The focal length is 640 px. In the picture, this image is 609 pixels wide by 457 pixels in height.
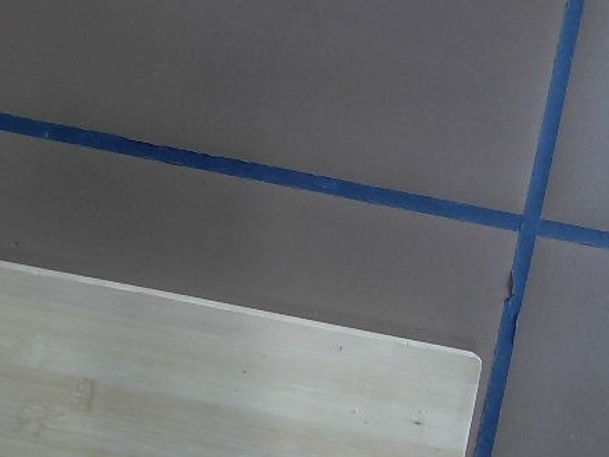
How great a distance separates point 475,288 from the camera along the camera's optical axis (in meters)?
0.382

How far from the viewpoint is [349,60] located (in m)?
0.378

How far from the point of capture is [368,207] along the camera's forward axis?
38.0 centimetres

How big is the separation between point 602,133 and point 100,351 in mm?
321

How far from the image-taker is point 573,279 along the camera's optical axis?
1.256 ft

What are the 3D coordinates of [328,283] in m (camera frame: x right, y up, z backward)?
(0.014, -0.033, -0.381)

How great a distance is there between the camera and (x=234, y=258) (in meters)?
0.381

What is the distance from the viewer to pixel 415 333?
38.3 cm

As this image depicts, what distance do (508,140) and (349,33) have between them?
114mm

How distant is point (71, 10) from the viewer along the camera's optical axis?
1.234ft

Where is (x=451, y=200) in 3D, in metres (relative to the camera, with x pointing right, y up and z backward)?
(0.088, 0.017, -0.381)

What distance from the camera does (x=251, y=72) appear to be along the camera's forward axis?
0.378 metres

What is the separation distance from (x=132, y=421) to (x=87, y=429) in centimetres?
2.5

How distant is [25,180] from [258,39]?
160mm

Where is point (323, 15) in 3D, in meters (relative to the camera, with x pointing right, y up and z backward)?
(0.011, 0.126, -0.378)

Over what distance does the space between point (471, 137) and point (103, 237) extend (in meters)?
0.226

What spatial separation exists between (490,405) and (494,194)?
12.6 centimetres

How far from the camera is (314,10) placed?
1.238 ft
